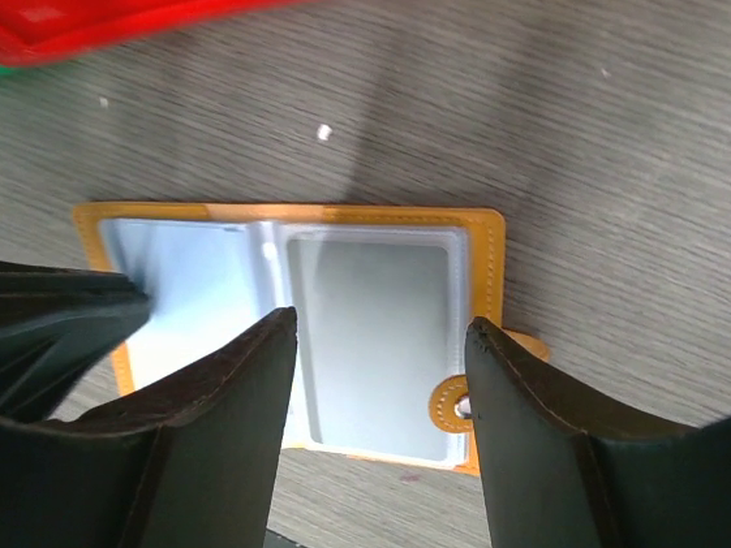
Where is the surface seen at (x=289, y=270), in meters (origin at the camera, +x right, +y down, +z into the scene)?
(-0.025, -0.001, 0.173)

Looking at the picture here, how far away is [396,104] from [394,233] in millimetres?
39

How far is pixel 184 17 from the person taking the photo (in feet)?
0.410

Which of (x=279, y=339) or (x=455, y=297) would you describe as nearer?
(x=279, y=339)

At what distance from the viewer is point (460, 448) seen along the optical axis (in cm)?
18.6

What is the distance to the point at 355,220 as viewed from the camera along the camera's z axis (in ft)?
0.540

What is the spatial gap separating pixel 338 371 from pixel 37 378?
0.096 m

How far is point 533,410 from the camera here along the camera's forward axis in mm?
82

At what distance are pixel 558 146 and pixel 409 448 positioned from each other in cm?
12.0

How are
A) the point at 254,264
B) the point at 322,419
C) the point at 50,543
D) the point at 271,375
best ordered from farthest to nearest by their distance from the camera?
the point at 322,419 > the point at 254,264 > the point at 271,375 > the point at 50,543

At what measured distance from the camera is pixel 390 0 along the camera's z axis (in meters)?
0.138

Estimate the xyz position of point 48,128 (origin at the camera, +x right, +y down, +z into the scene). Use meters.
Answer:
(-0.115, -0.053, 0.188)

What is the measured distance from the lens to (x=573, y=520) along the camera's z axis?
0.213ft

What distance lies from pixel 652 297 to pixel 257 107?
13.5cm

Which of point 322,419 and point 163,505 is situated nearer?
point 163,505

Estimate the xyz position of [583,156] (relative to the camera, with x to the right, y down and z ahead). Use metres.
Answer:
(0.061, -0.033, 0.140)

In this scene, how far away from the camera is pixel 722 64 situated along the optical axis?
0.399 feet

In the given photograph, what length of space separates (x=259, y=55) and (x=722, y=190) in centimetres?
13.8

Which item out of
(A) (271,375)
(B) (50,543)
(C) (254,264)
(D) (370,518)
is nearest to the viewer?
(B) (50,543)

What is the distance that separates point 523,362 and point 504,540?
35 mm

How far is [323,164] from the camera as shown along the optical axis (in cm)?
16.3

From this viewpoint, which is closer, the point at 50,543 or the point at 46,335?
the point at 50,543

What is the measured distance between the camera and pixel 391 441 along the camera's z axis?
0.193m
